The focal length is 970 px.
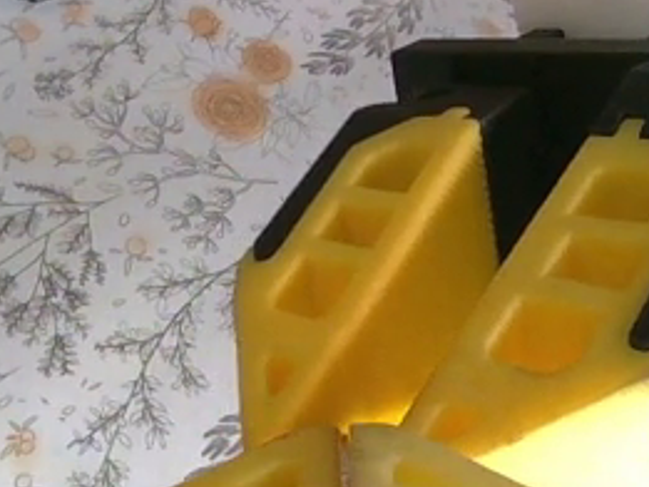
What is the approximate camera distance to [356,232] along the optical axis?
14.0 centimetres

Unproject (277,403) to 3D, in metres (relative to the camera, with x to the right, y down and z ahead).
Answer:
(-0.006, 0.019, 0.119)

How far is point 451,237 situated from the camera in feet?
0.46

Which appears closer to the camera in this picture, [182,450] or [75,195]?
[182,450]

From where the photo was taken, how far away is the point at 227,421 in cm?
40.0

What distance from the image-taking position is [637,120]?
131 mm

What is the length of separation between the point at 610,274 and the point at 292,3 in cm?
44.7

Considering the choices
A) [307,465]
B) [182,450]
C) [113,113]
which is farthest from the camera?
[113,113]

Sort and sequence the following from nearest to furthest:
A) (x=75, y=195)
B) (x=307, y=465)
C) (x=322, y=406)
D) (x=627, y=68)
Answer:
(x=307, y=465) < (x=322, y=406) < (x=627, y=68) < (x=75, y=195)

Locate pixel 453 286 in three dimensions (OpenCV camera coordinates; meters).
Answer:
(0.019, 0.006, 0.142)

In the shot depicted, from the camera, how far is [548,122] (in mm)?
159

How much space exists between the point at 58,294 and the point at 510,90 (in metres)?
0.28

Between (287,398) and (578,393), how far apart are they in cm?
3.5

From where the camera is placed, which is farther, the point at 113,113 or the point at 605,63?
the point at 113,113

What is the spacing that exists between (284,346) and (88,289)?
294 mm

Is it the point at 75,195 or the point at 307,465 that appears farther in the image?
the point at 75,195

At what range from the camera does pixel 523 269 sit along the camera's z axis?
0.12 m

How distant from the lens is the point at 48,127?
17.16 inches

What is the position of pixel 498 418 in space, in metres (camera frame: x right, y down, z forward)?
(0.018, 0.018, 0.103)

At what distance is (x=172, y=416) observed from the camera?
0.39 m

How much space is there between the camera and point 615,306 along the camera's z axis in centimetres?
10.9

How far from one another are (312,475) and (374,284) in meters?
0.05

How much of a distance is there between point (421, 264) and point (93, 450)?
26.9cm
